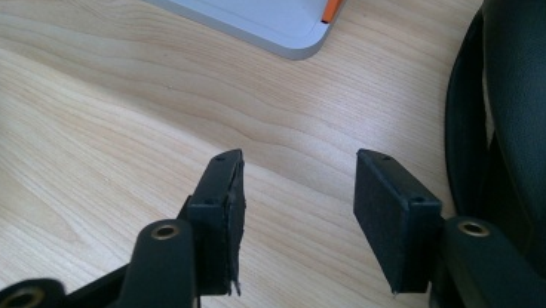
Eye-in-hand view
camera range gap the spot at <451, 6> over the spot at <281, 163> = 0.037 m
